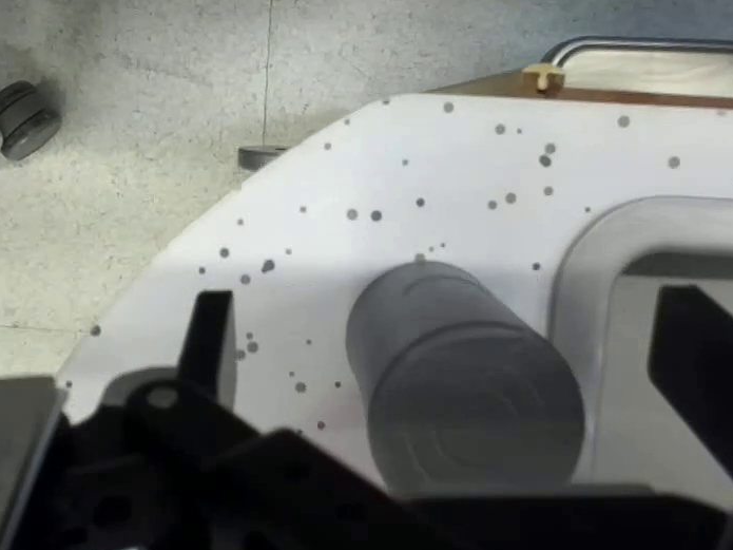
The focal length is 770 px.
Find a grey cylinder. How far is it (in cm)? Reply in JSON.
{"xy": [469, 387], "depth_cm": 14.5}
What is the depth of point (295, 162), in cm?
20.5
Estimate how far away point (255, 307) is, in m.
0.210
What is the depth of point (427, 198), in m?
0.206
